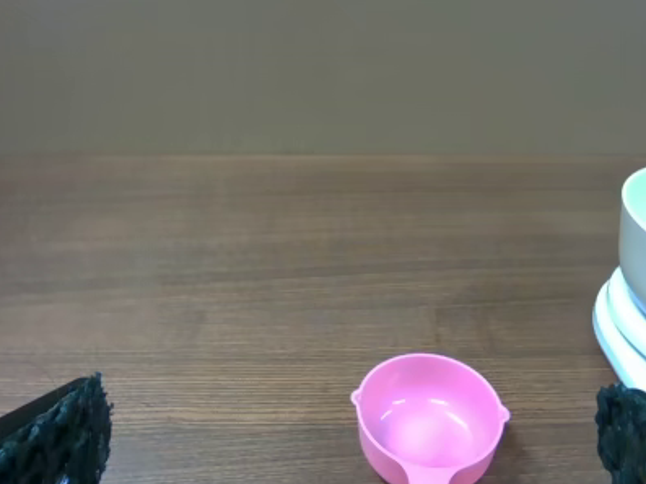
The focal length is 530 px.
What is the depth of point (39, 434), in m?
0.076
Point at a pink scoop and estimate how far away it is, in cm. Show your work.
Position in the image: (433, 414)
Edge pixels: (385, 362), (472, 482)
Apparent span = √((472 − 385)² + (482 − 362)²) = 148 px
Real span ≈ 7.4 cm
Depth = focal length × real span / apparent span = 530 × 7.4 / 148 = 26.5 cm
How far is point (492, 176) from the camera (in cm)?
57.0
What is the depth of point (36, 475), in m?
0.076
